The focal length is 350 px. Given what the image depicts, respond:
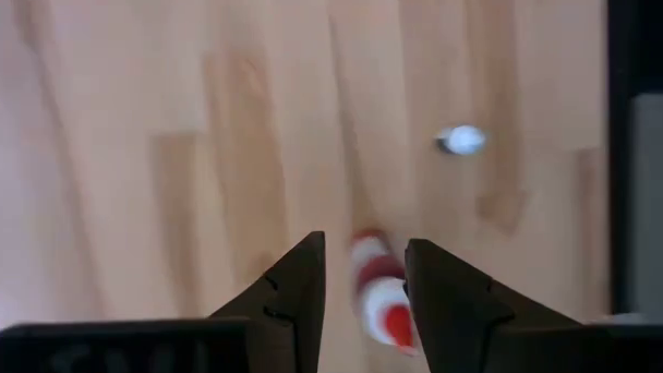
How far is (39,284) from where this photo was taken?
9.74 inches

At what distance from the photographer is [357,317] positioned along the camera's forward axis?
0.257m

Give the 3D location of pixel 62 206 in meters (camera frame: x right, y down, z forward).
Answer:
(-0.183, 0.014, 0.241)

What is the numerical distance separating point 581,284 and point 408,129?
0.175 metres

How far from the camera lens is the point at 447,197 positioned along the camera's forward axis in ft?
0.810

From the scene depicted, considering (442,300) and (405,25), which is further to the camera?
(405,25)

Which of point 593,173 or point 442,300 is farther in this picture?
point 593,173

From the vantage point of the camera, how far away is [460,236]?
0.250 metres

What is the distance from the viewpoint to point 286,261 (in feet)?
0.274

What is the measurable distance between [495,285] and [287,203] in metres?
0.185

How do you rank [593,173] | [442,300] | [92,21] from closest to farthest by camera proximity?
[442,300], [92,21], [593,173]

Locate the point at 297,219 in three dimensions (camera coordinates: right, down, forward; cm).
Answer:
(-2.4, 2.3, 24.7)

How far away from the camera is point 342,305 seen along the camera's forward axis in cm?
25.6

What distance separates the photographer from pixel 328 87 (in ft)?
0.773

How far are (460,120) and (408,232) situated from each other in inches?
3.37

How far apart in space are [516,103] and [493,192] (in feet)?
0.209

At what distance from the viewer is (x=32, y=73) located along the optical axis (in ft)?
0.752

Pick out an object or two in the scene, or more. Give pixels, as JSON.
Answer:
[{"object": "red food coloring bottle", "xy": [381, 297]}]
